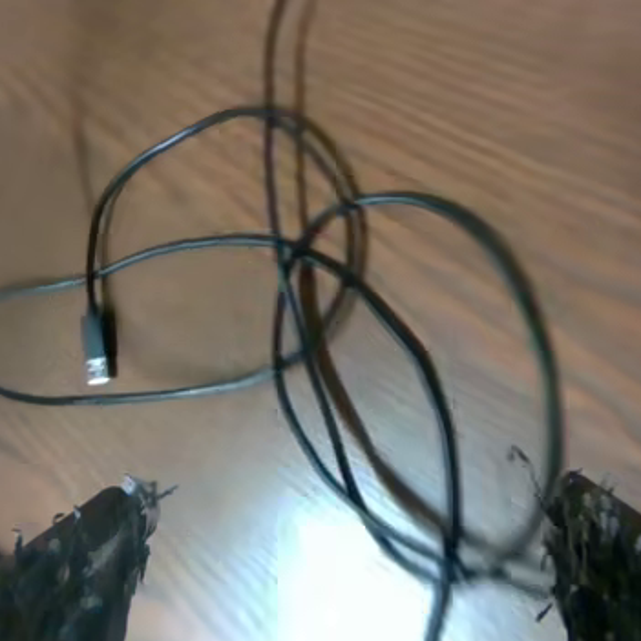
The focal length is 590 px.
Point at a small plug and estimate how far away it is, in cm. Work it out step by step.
Location: (94, 331)
Edge pixels: (94, 311), (98, 384)
Apparent size = sqrt((98 - 94)**2 + (384 - 311)**2) = 73 px
True size ~ 4.2 cm
Depth = focal length * true size / apparent size = 590 * 4.2 / 73 = 33.9 cm
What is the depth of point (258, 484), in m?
0.288
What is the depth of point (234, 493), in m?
0.293
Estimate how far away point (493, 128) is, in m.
0.255
